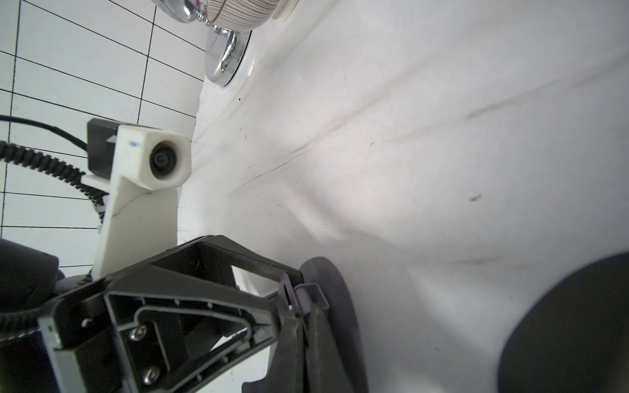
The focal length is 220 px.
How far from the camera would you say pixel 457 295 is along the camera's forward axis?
0.082 metres

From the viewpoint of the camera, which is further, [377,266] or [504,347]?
[377,266]

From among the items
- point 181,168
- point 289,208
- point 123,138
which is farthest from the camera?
point 289,208

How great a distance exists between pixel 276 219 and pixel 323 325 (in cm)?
10.7

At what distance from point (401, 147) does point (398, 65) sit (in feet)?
0.135

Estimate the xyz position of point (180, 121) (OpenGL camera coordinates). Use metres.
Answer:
(-0.298, 0.165, -0.522)

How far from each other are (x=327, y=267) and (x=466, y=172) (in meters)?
0.083

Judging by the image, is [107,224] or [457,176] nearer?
[457,176]

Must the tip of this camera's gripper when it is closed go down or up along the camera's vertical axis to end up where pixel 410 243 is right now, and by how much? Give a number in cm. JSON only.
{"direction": "up", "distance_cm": 3.1}

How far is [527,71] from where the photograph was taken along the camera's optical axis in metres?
0.074

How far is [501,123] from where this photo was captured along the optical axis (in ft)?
0.253

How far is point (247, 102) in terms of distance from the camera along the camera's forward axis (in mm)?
262

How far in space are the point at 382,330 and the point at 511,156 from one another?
8.3 centimetres

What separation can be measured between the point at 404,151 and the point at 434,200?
0.083ft

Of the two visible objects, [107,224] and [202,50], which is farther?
[202,50]

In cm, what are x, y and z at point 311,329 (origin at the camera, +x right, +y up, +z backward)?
(0.2, -4.5, -7.9)

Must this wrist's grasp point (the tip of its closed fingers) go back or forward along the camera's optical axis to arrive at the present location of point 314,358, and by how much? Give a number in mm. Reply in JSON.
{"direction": "back", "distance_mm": 28}

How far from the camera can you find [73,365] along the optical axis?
0.319ft

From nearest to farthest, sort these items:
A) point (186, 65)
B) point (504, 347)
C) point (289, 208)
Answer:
point (504, 347) < point (289, 208) < point (186, 65)

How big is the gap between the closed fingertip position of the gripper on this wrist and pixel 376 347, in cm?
3.7

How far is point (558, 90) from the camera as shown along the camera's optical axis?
67 millimetres

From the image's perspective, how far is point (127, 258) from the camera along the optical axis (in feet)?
0.450

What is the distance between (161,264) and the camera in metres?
0.132

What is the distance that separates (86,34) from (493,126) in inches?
24.29

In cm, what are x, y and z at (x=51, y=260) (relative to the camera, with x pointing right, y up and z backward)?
(-16.7, -4.0, -14.4)

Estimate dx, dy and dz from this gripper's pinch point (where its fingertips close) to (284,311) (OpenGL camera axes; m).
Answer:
(-0.011, -0.002, -0.012)

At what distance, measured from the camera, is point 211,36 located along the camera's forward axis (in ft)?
1.132
